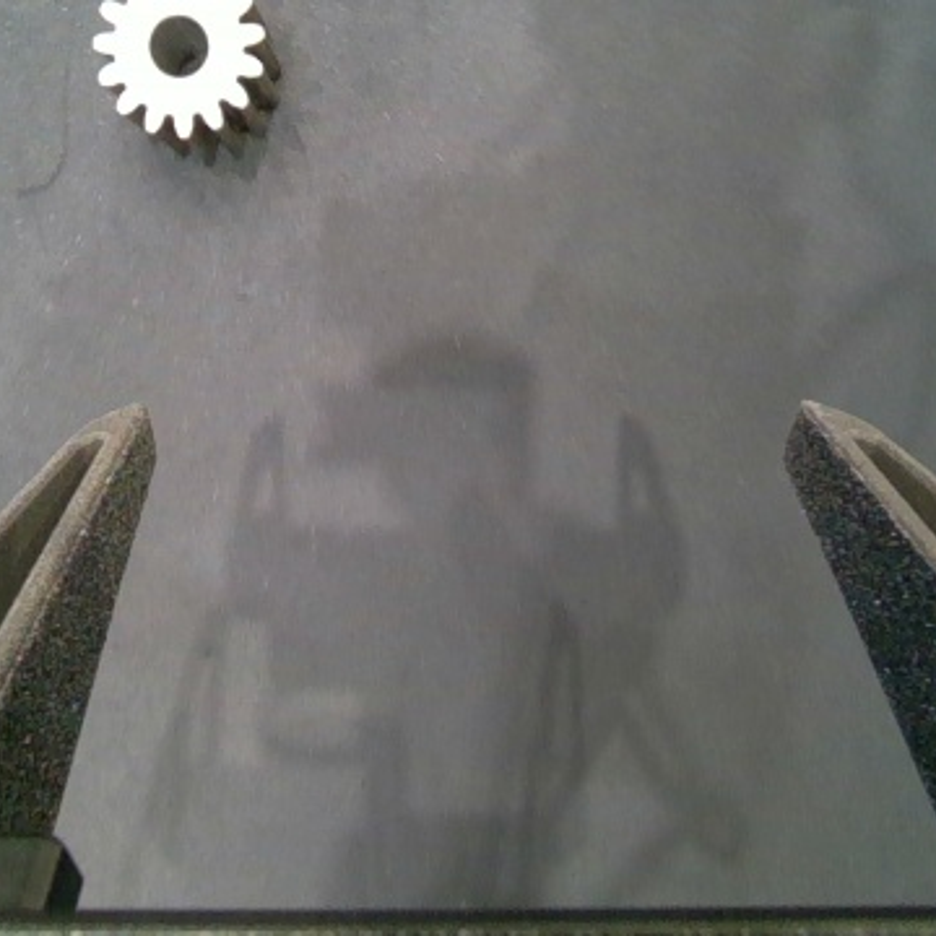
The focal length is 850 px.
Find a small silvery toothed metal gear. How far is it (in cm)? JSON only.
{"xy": [188, 74], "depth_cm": 22.2}
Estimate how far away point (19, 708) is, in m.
0.080
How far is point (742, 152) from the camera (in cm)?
22.8
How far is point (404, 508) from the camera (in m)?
0.245
